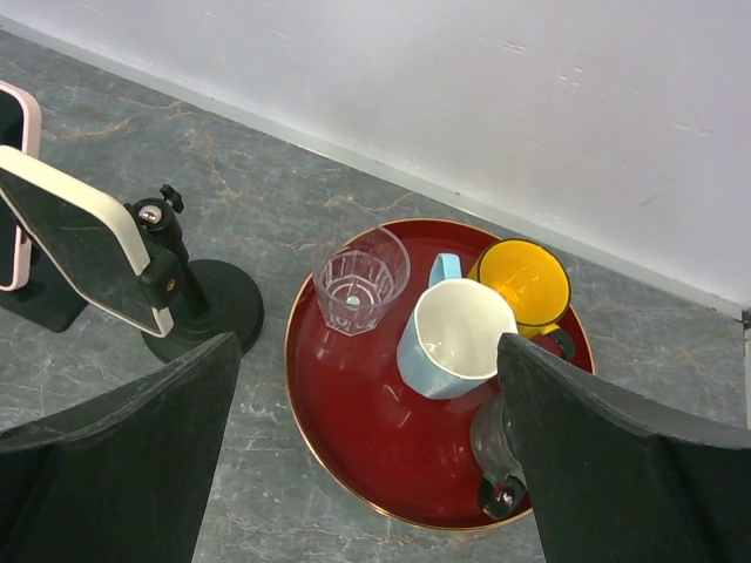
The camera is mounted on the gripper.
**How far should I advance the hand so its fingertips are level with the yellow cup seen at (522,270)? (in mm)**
About 213 mm along the axis.

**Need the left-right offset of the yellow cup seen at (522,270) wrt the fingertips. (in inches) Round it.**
Around 6 in to the right.

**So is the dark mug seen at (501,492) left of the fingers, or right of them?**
Easy: right.

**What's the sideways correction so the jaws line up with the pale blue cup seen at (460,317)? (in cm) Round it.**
8 cm to the right, roughly.

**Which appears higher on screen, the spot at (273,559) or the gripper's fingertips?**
The gripper's fingertips are higher in the 2D image.

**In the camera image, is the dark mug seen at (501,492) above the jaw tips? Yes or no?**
No.

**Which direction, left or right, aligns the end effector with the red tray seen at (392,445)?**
The answer is right.

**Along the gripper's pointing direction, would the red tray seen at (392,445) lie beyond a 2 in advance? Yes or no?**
Yes

